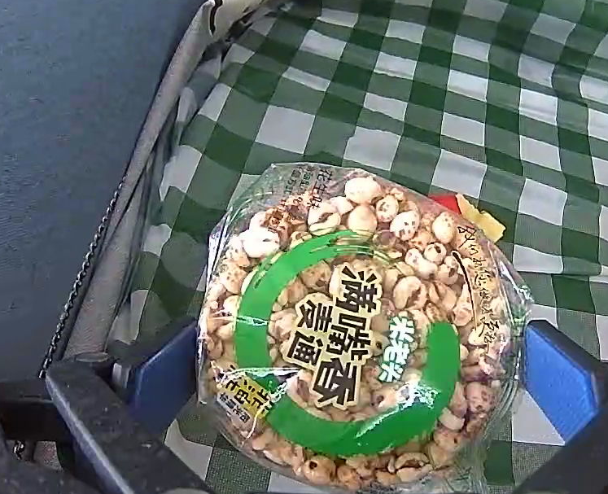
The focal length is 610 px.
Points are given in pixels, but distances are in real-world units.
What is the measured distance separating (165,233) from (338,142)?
0.132 meters

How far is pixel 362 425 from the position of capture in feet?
0.419

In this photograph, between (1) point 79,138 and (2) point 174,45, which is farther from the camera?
(2) point 174,45

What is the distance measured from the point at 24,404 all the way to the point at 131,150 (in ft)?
0.802

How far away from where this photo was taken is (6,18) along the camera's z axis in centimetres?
21.6

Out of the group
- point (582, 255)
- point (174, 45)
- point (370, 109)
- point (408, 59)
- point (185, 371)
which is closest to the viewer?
point (185, 371)

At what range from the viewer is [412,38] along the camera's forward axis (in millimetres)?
495

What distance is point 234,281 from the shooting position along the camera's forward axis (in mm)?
136

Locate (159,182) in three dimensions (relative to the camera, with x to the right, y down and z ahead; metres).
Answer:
(-0.086, -0.037, 0.350)

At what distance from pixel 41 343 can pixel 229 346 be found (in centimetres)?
14.7

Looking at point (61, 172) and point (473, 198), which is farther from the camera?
point (473, 198)

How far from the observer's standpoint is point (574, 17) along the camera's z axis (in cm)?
43.8

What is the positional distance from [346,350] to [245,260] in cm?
3.0

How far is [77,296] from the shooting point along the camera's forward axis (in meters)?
0.281

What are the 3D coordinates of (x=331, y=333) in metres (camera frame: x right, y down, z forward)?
(0.006, 0.019, 0.132)

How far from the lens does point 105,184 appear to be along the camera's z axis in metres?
0.292

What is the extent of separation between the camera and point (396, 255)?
13.7 centimetres

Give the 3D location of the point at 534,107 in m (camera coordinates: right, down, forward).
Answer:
(0.187, -0.112, 0.459)

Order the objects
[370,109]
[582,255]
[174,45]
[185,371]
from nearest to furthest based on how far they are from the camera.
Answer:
[185,371] → [174,45] → [582,255] → [370,109]

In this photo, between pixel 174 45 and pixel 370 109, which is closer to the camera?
pixel 174 45

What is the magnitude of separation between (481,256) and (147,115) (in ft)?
0.779

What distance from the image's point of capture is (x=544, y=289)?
1.150 ft

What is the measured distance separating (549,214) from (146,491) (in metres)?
0.369
